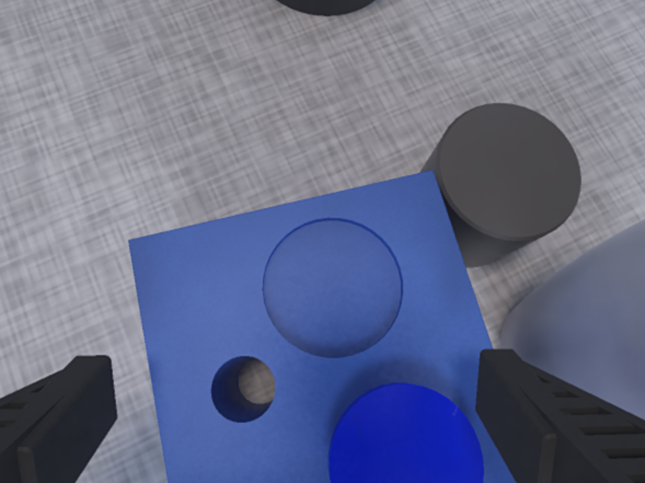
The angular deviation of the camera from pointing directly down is 14 deg.
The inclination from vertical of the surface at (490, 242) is 0 deg.
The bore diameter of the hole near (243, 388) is 0.02 m.
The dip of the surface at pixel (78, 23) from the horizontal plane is 0 deg.
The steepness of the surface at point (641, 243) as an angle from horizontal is 88 deg.
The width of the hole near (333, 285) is 0.05 m.
